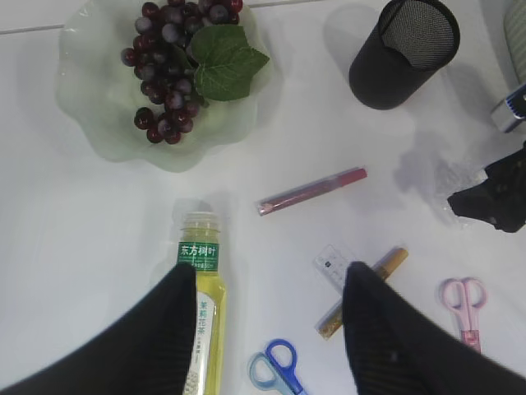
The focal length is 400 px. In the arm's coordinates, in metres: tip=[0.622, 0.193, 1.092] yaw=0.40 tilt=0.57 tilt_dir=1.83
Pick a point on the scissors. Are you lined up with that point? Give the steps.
Scissors: at (285, 383)
Going straight down, the gripper lands at: (238, 271)
Offset right in the picture ≈ 0.051 m
Offset up in the picture ≈ -0.111 m
Picture right, in the arm's axes = (cos(yaw), sin(yaw)) = (cos(0.40), sin(0.40)) = (0.921, 0.389)
Picture up, in the arm's axes = (-sin(yaw), cos(yaw)) = (-0.389, 0.921)
Move = offset right × picture right + offset up × picture up = 0.051 × (0.921, 0.389) + (-0.111) × (-0.389, 0.921) = (0.090, -0.082) m
Goal = tip + move = (0.622, 0.193) + (0.090, -0.082) = (0.712, 0.111) m
Length of the move = √(0.090² + (-0.082)²) = 0.122 m
Lined up (within 0.02 m)? 0.122 ≥ 0.02, so no
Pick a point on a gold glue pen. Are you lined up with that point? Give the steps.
Gold glue pen: at (333, 320)
Going straight down, the gripper lands at: (238, 271)
Offset right in the picture ≈ 0.103 m
Offset up in the picture ≈ -0.050 m
Picture right, in the arm's axes = (cos(yaw), sin(yaw)) = (cos(0.40), sin(0.40)) = (0.921, 0.389)
Picture up, in the arm's axes = (-sin(yaw), cos(yaw)) = (-0.389, 0.921)
Move = offset right × picture right + offset up × picture up = 0.103 × (0.921, 0.389) + (-0.050) × (-0.389, 0.921) = (0.114, -0.006) m
Goal = tip + move = (0.622, 0.193) + (0.114, -0.006) = (0.736, 0.187) m
Length of the move = √(0.114² + (-0.006)²) = 0.114 m
Lined up (within 0.02 m)? 0.114 ≥ 0.02, so no
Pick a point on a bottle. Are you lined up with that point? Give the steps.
Bottle: at (200, 242)
Going straight down, the gripper lands at: (238, 271)
Offset right in the picture ≈ -0.039 m
Offset up in the picture ≈ 0.028 m
Picture right, in the arm's axes = (cos(yaw), sin(yaw)) = (cos(0.40), sin(0.40)) = (0.921, 0.389)
Picture up, in the arm's axes = (-sin(yaw), cos(yaw)) = (-0.389, 0.921)
Move = offset right × picture right + offset up × picture up = -0.039 × (0.921, 0.389) + 0.028 × (-0.389, 0.921) = (-0.047, 0.011) m
Goal = tip + move = (0.622, 0.193) + (-0.047, 0.011) = (0.575, 0.204) m
Length of the move = √((-0.047)² + 0.011²) = 0.048 m
Lined up (within 0.02 m)? 0.048 ≥ 0.02, so no
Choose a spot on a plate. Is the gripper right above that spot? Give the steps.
Plate: at (99, 94)
Going straight down, the gripper lands at: (238, 271)
Offset right in the picture ≈ -0.157 m
Offset up in the picture ≈ 0.190 m
Picture right, in the arm's axes = (cos(yaw), sin(yaw)) = (cos(0.40), sin(0.40)) = (0.921, 0.389)
Picture up, in the arm's axes = (-sin(yaw), cos(yaw)) = (-0.389, 0.921)
Move = offset right × picture right + offset up × picture up = -0.157 × (0.921, 0.389) + 0.190 × (-0.389, 0.921) = (-0.219, 0.114) m
Goal = tip + move = (0.622, 0.193) + (-0.219, 0.114) = (0.403, 0.307) m
Length of the move = √((-0.219)² + 0.114²) = 0.247 m
Lined up (within 0.02 m)? 0.247 ≥ 0.02, so no
